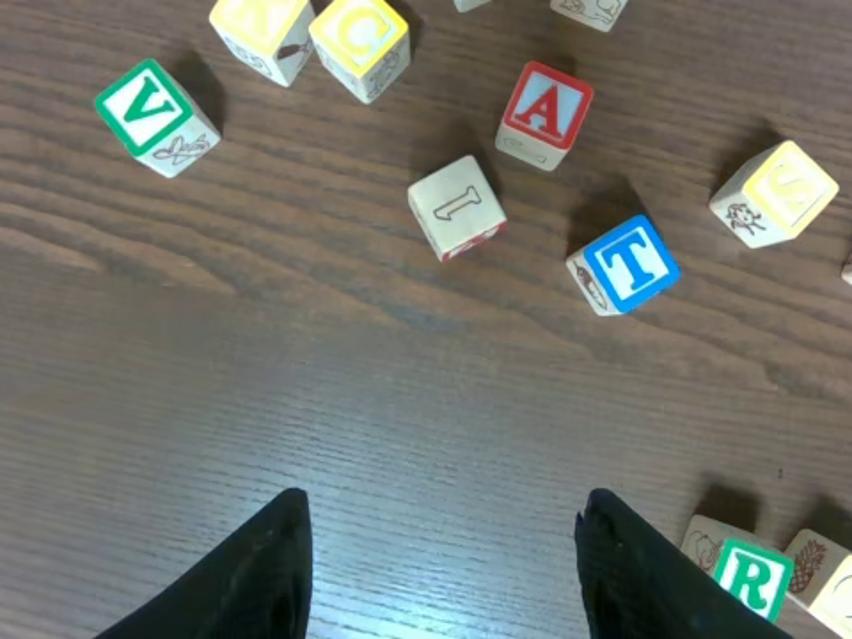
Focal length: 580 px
Question: Which way should the wrist camera pan, right or left, to bring the block at (155, 118) to the middle of the image?
Answer: left

Question: Answer true or false: the wooden cube at (455, 203) is to the right of the block at (155, 118).
Answer: true

